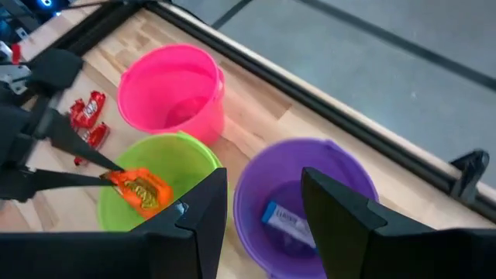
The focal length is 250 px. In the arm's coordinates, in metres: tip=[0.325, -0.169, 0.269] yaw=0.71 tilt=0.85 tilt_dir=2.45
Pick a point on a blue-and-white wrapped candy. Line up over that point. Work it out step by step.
Blue-and-white wrapped candy: pixel (286, 218)
Spot straight below the gripper: (291, 239)
Gap right in the image ≈ -0.005 m
Gap up in the image ≈ 0.025 m
Image right, in the arm's axes = (cos(yaw), sin(yaw)) = (cos(0.71), sin(0.71)) = (0.758, 0.652)
Image up, in the arm's axes = (-sin(yaw), cos(yaw)) = (-0.652, 0.758)
Move = gap right × image right + gap up × image up = -0.005 × (0.758, 0.652) + 0.025 × (-0.652, 0.758) = (-0.020, 0.016) m
Goal = tip + move = (0.325, -0.169) + (-0.020, 0.016) = (0.305, -0.153) m
Distance to move = √((-0.020)² + 0.016²) = 0.026 m
Lined up before the move (within 0.02 m)? 0.026 ≥ 0.02, so no
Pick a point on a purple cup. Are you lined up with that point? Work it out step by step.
Purple cup: pixel (283, 167)
Spot straight below the gripper: (291, 239)
Gap right in the image ≈ -0.003 m
Gap up in the image ≈ 0.086 m
Image right, in the arm's axes = (cos(yaw), sin(yaw)) = (cos(0.71), sin(0.71)) = (0.758, 0.652)
Image up, in the arm's axes = (-sin(yaw), cos(yaw)) = (-0.652, 0.758)
Move = gap right × image right + gap up × image up = -0.003 × (0.758, 0.652) + 0.086 × (-0.652, 0.758) = (-0.058, 0.063) m
Goal = tip + move = (0.325, -0.169) + (-0.058, 0.063) = (0.267, -0.106) m
Distance to move = √((-0.058)² + 0.063²) = 0.086 m
Lined up (within 0.02 m)? 0.086 ≥ 0.02, so no
